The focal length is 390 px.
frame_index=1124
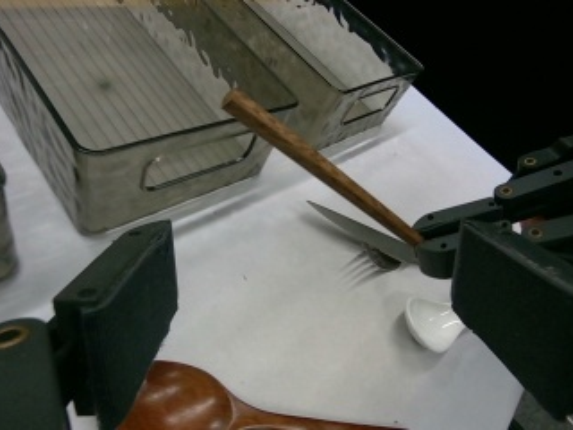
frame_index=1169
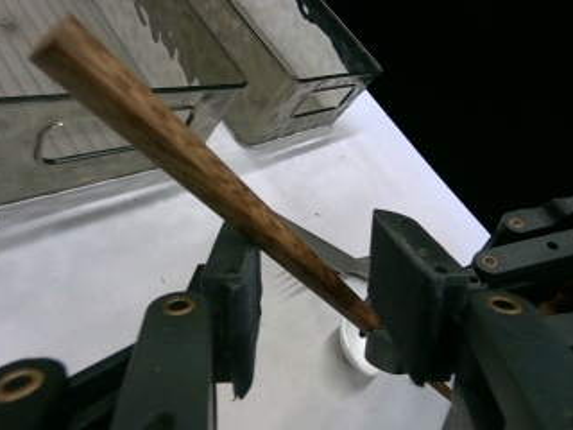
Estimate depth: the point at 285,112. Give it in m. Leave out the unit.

0.308

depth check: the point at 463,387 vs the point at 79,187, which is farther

point at 79,187

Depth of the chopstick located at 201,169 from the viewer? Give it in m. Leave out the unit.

0.064

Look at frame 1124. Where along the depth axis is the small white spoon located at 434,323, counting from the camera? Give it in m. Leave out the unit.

0.286

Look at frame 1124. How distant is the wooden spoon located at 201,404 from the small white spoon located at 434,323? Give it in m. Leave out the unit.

0.178

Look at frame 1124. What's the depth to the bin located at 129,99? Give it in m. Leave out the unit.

0.318

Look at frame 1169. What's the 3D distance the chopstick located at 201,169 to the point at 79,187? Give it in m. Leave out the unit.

0.190

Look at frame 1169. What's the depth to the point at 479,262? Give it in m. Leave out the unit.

0.133

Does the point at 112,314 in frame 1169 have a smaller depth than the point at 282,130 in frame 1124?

no

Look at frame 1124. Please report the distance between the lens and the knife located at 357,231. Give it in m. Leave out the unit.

0.314

